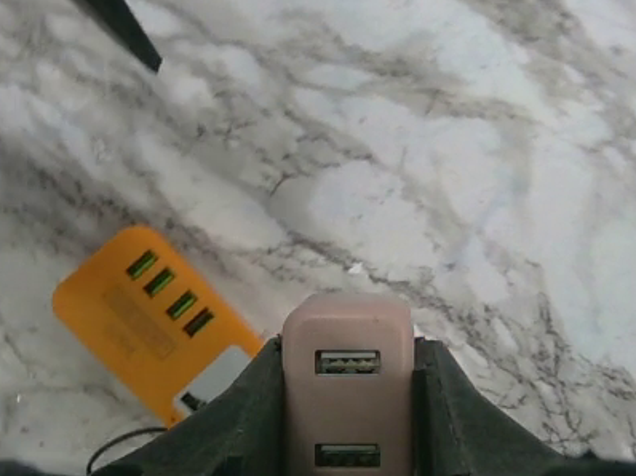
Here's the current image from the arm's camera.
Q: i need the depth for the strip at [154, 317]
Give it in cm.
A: 25.2 centimetres
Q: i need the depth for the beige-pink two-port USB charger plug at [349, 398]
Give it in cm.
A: 11.7 centimetres
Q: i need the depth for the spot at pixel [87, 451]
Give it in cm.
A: 27.4 centimetres
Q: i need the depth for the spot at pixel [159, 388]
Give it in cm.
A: 25.0 centimetres
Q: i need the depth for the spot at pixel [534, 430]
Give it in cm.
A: 29.6 centimetres
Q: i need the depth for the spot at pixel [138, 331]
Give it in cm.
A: 25.1 centimetres
